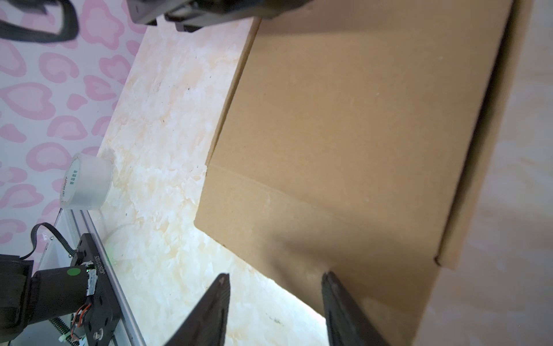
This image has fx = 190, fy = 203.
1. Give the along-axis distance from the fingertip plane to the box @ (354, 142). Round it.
0.03 m
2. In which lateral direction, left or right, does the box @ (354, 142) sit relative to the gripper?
right
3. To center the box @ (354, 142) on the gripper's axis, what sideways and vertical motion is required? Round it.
0.04 m right and 0.06 m up
